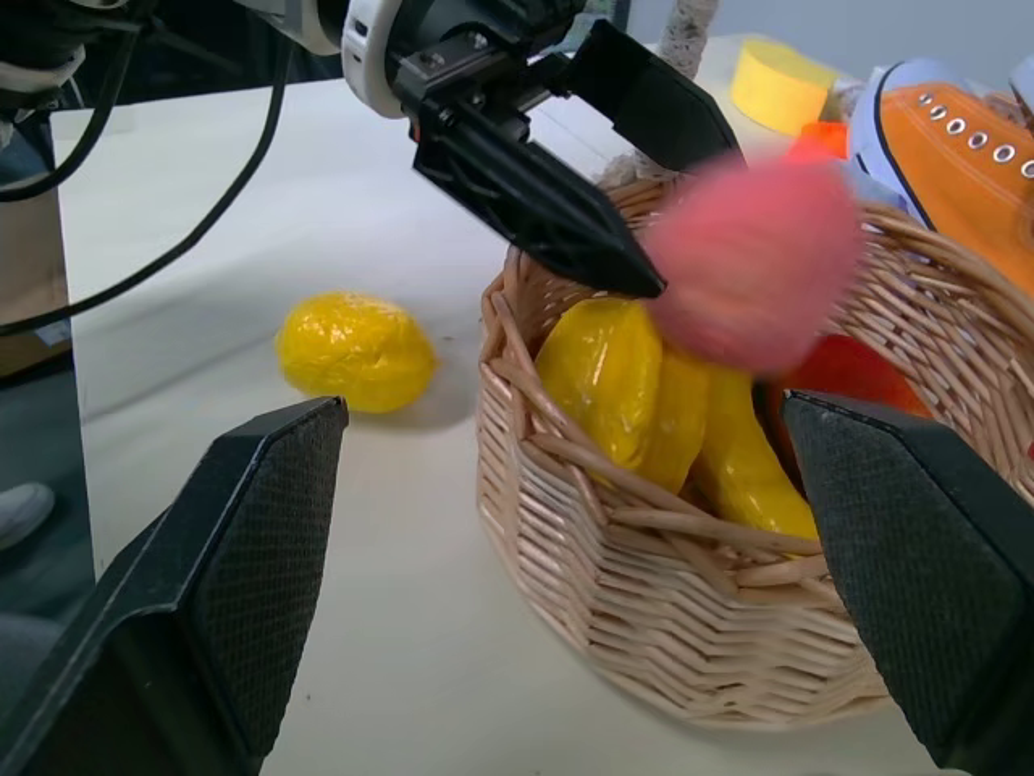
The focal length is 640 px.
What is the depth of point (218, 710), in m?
0.061
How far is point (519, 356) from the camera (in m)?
0.189
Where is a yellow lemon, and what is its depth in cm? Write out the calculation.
Location: (353, 346)
Edge pixels: (283, 326), (432, 376)
Apparent size = √((432 − 283)² + (376 − 326)²) = 157 px
Real size ≈ 6.8 cm
Distance from the camera = focal length × real size / apparent size = 640 × 6.8 / 157 = 27.7 cm
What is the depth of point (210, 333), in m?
0.336
